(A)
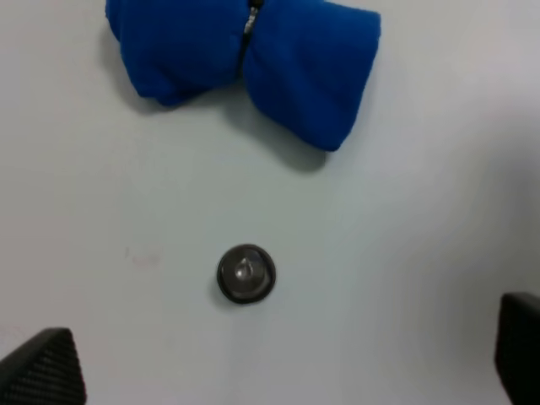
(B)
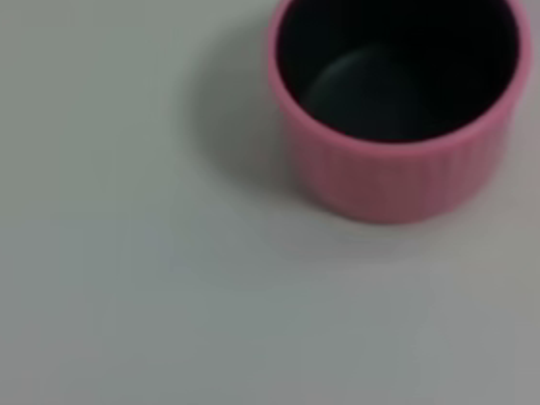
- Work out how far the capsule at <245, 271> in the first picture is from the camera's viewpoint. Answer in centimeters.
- It's 28.5 cm away.
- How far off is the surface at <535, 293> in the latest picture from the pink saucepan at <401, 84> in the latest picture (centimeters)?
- Estimated: 9.2 cm.
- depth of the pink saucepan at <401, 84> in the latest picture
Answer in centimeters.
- That's 43.8 cm.
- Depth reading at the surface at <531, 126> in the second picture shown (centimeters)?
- Approximately 44.0 cm.
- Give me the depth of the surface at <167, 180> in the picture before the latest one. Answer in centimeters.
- Roughly 32.8 cm from the viewpoint.
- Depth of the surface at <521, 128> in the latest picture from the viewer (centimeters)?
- It's about 44.0 cm away.
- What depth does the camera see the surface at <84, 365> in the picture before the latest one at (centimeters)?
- Somewhere near 30.1 cm.
